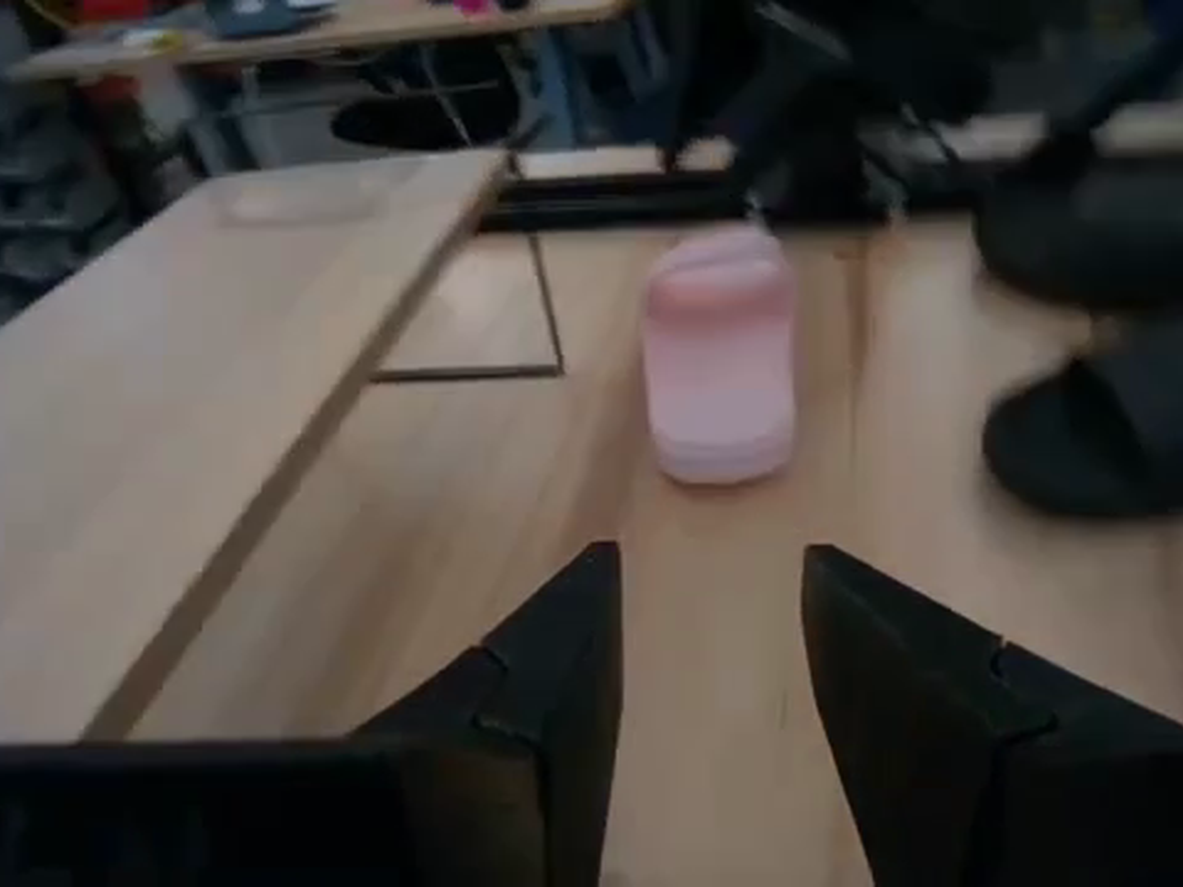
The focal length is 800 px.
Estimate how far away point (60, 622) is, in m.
0.212
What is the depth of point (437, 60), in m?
2.333
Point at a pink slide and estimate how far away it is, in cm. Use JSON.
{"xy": [720, 287], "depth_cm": 48.8}
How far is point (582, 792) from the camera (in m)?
0.076
